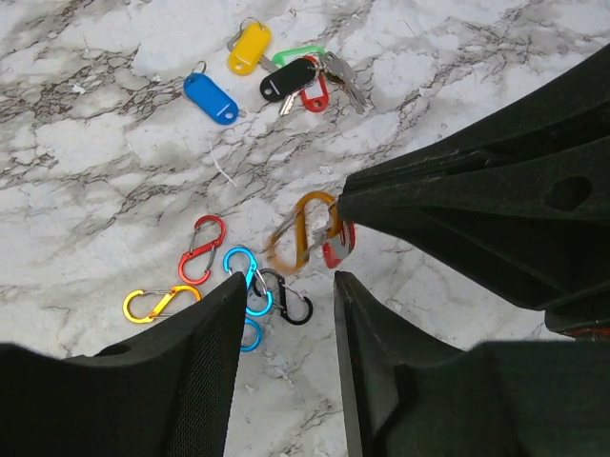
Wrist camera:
1. If the orange clip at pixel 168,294 slid steadily leftward across the picture while the black tag at pixel 299,73 stayed put, would their side-to-side gap shrink at first?
No
2. Which edge of the image, right or left, should be trimmed inward to remove the orange clip while keeping the black tag at pixel 299,73?
Left
3. In image coordinates where y increases downward, which object has the smaller y value: the orange clip or the yellow key at pixel 249,49?
The yellow key
4. Going from the bottom of the image toward the top, which do you get to later: the yellow key at pixel 249,49 or the orange clip?
The yellow key
